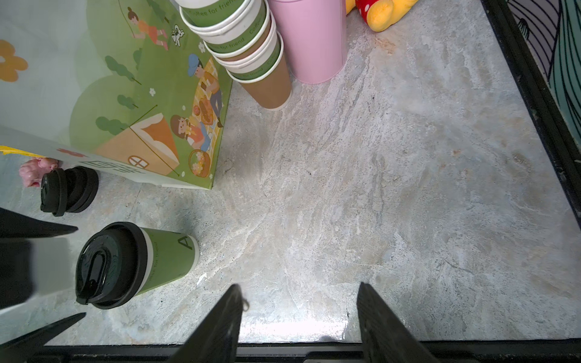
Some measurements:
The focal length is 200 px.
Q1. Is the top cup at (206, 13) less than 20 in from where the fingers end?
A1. Yep

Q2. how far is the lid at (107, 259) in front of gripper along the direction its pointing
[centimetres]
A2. About 10.3 cm

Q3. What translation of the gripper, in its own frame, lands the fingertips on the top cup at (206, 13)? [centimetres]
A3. 8.3 cm left, 13.1 cm up and 17.2 cm forward

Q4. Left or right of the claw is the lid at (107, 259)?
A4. Left

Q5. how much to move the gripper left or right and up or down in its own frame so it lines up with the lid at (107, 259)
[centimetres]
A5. 20.7 cm left and 8.6 cm down

